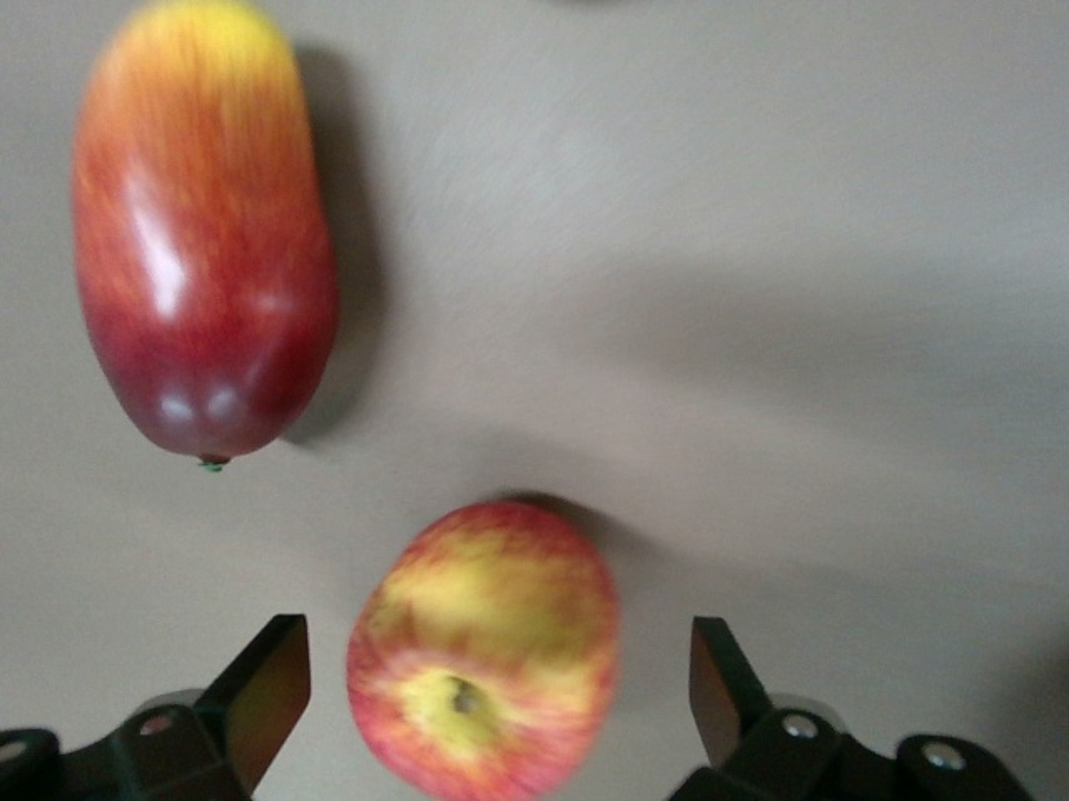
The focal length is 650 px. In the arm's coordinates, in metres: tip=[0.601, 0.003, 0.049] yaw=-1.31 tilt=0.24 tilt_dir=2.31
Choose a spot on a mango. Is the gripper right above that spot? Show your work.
Mango: at (201, 234)
Where the gripper would land: (499, 652)
Error right in the picture ≈ -0.069 m
Error up in the picture ≈ 0.105 m
Picture right, in the arm's axes = (cos(yaw), sin(yaw)) = (cos(-1.31), sin(-1.31)) = (0.258, -0.966)
Picture up, in the arm's axes = (-sin(yaw), cos(yaw)) = (0.966, 0.258)
Move = error right × picture right + error up × picture up = -0.069 × (0.258, -0.966) + 0.105 × (0.966, 0.258) = (0.084, 0.094) m
New position = tip + move = (0.601, 0.003) + (0.084, 0.094) = (0.685, 0.097) m
Distance to move = √(0.084² + 0.094²) = 0.126 m
Lined up (within 0.02 m)? 0.126 ≥ 0.02, so no
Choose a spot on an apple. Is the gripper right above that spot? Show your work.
Apple: at (486, 651)
Where the gripper would land: (499, 652)
Error right in the picture ≈ 0.001 m
Error up in the picture ≈ 0.009 m
Picture right, in the arm's axes = (cos(yaw), sin(yaw)) = (cos(-1.31), sin(-1.31)) = (0.258, -0.966)
Picture up, in the arm's axes = (-sin(yaw), cos(yaw)) = (0.966, 0.258)
Move = error right × picture right + error up × picture up = 0.001 × (0.258, -0.966) + 0.009 × (0.966, 0.258) = (0.009, 0.001) m
New position = tip + move = (0.601, 0.003) + (0.009, 0.001) = (0.610, 0.004) m
Distance to move = √(0.009² + 0.001²) = 0.009 m
Lined up (within 0.02 m)? 0.009 < 0.02, so yes
